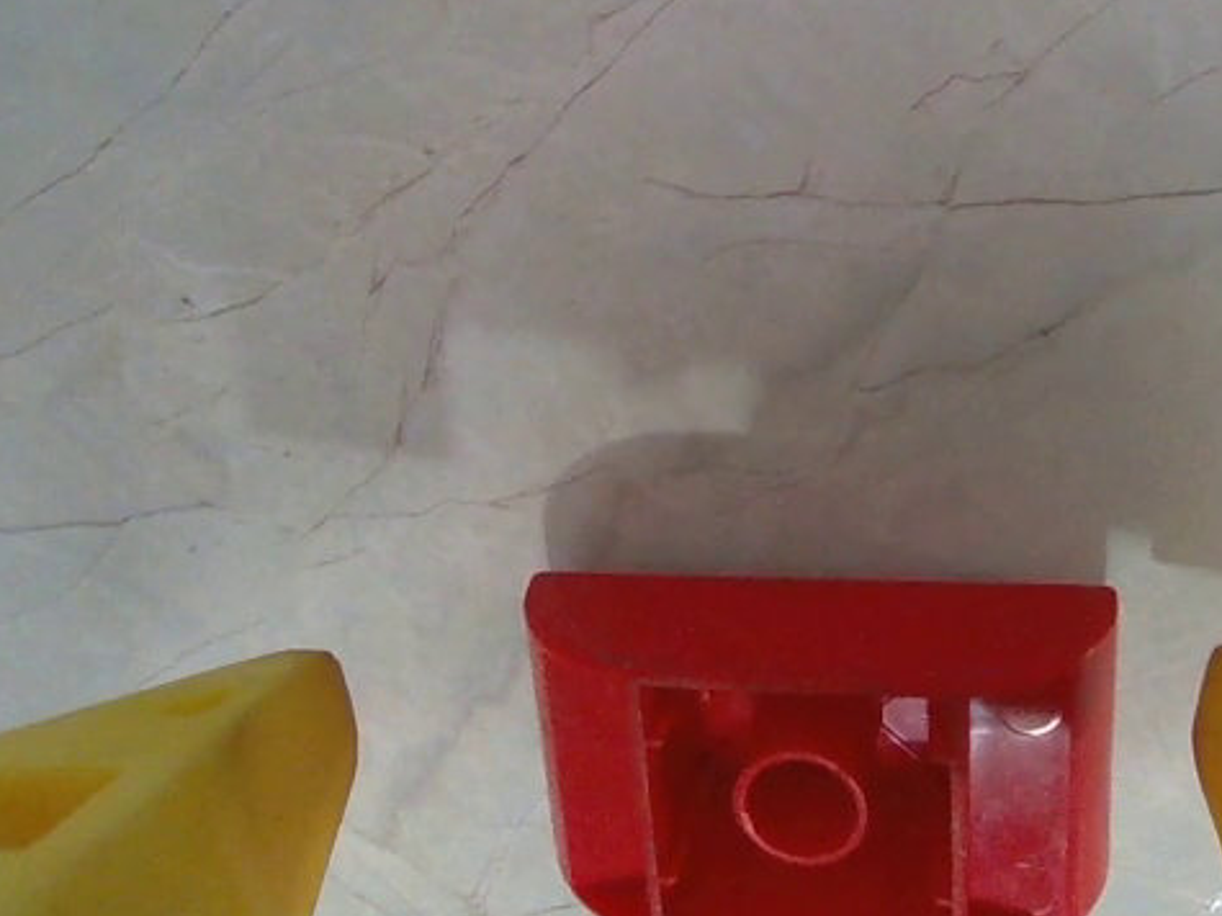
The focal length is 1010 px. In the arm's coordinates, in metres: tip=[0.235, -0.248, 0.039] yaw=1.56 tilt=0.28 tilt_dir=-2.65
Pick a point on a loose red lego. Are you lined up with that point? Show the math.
Loose red lego: at (821, 770)
Spot straight below the gripper: (774, 692)
Offset right in the image ≈ 0.005 m
Offset up in the image ≈ -0.010 m
Image right, in the arm's axes = (cos(yaw), sin(yaw)) = (cos(1.56), sin(1.56)) = (0.011, 1.000)
Image up, in the arm's axes = (-sin(yaw), cos(yaw)) = (-1.000, 0.011)
Move = offset right × image right + offset up × image up = 0.005 × (0.011, 1.000) + (-0.010) × (-1.000, 0.011) = (0.010, 0.005) m
New position = tip + move = (0.235, -0.248) + (0.010, 0.005) = (0.245, -0.243) m
Distance to move = √(0.010² + 0.005²) = 0.011 m
Lined up (within 0.02 m)? 0.011 < 0.02, so yes
